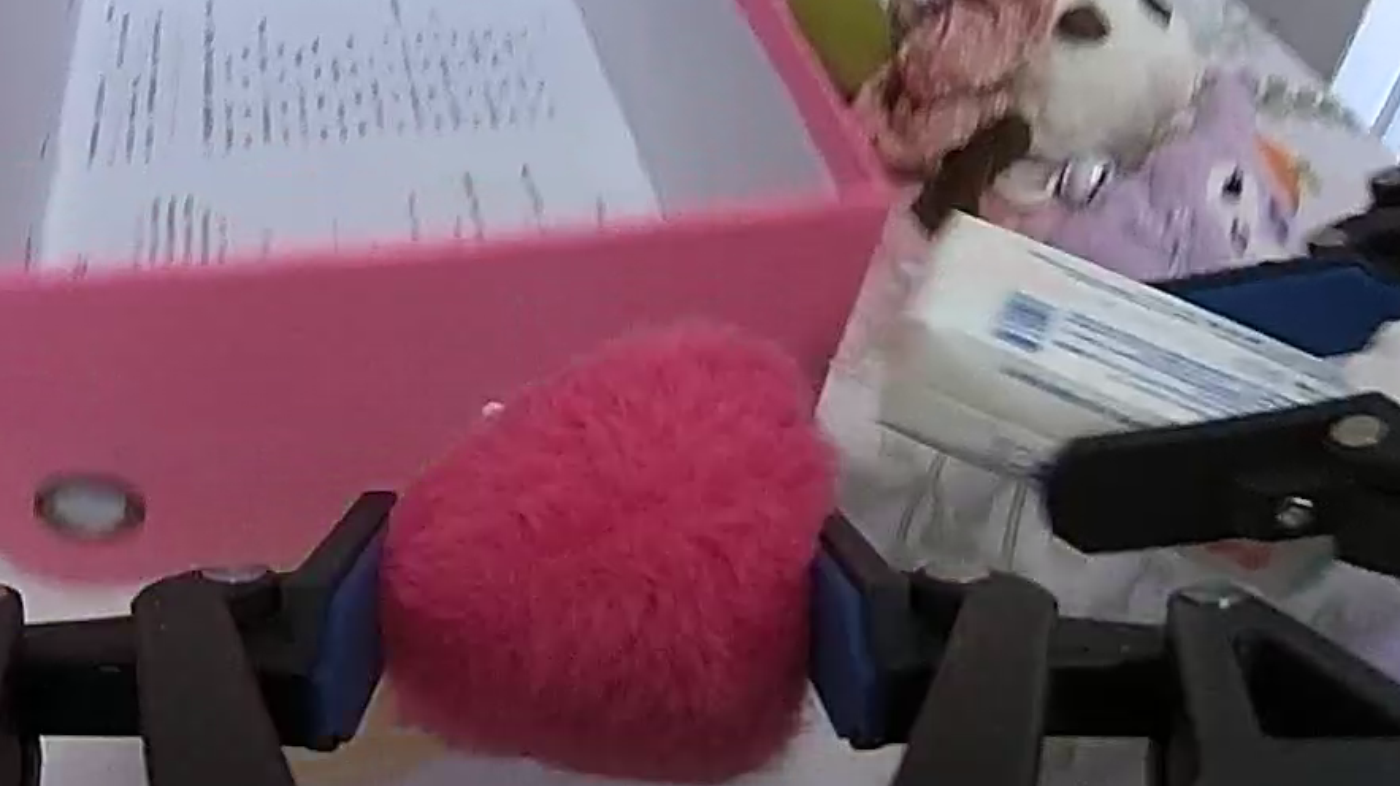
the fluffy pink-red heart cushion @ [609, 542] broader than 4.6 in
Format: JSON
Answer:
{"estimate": false}
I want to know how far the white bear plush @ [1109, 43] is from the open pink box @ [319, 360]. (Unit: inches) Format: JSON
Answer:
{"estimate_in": 11.8}
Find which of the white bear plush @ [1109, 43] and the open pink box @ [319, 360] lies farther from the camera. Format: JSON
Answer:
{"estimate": "white bear plush"}
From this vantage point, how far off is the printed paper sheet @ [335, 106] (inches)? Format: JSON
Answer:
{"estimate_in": 15.9}
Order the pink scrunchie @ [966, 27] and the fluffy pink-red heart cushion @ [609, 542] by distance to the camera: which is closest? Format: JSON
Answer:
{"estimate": "fluffy pink-red heart cushion"}
